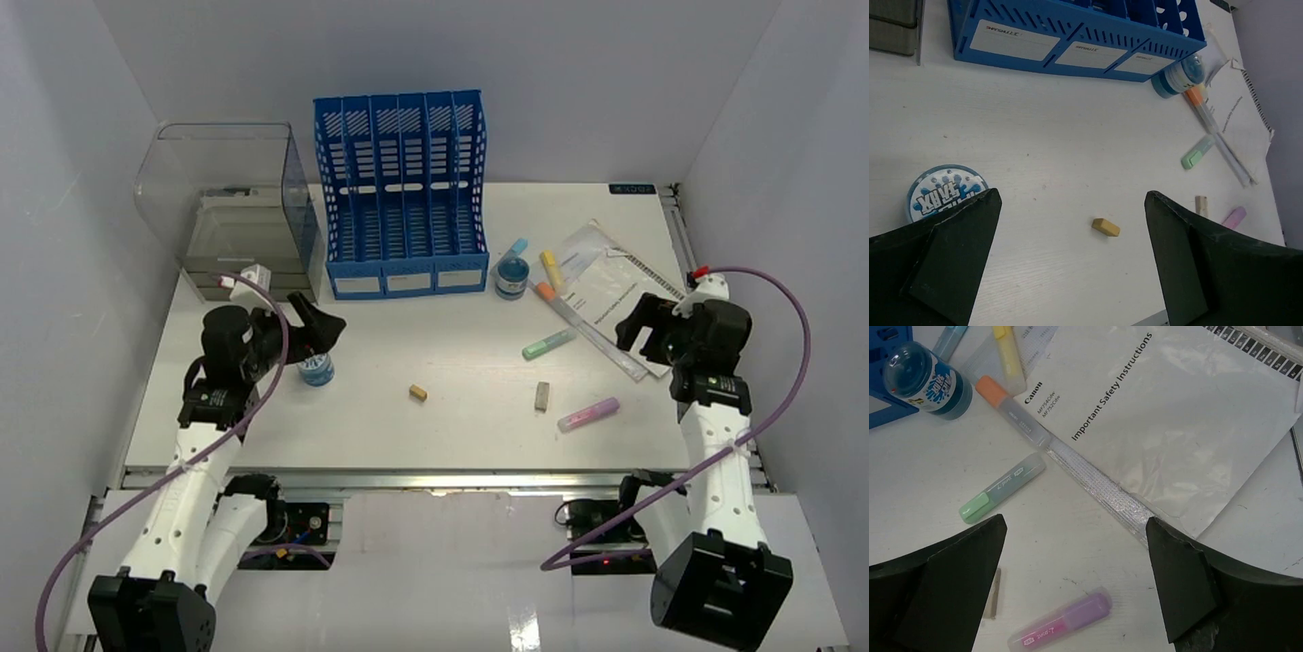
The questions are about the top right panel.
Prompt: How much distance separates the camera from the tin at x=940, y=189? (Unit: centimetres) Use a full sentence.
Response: The distance from the camera to the tin at x=940, y=189 is 21.1 centimetres.

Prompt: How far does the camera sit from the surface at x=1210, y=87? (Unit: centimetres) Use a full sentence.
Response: Measured from the camera, the surface at x=1210, y=87 is 57.5 centimetres away.

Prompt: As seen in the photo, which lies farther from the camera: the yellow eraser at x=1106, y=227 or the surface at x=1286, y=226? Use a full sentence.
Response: Checking the yellow eraser at x=1106, y=227 against the surface at x=1286, y=226, the farther from the camera turns out to be the surface at x=1286, y=226.

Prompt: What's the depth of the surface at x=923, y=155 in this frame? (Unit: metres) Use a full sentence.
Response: From the lens, the surface at x=923, y=155 is about 0.270 metres away.

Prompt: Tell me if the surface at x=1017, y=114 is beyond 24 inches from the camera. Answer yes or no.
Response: no

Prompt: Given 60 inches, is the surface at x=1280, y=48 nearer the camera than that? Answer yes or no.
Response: yes

